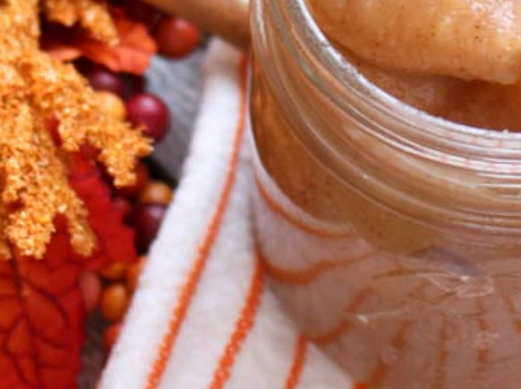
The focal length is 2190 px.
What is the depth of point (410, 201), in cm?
31.2
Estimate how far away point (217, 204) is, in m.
0.363
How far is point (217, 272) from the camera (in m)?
0.358
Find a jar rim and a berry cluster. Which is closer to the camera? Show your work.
Jar rim: at (483, 142), depth ≈ 29.8 cm
Berry cluster: at (130, 198), depth ≈ 37.3 cm
Depths: 29.8 < 37.3
Answer: jar rim
